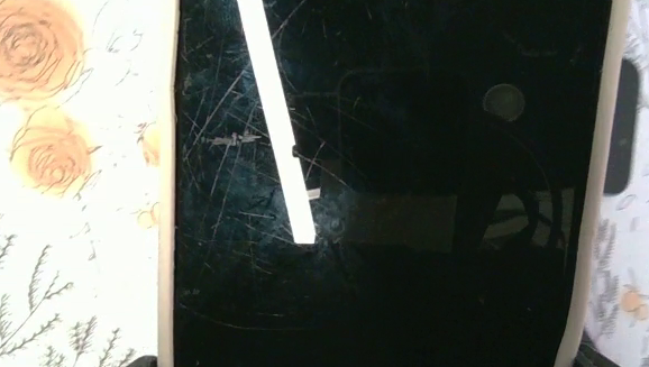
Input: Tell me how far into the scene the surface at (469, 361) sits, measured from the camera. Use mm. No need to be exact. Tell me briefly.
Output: Somewhere near 84 mm.
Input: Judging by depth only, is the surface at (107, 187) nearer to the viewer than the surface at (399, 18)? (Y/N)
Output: N.
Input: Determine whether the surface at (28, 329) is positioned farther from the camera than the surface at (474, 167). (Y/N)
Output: Y.
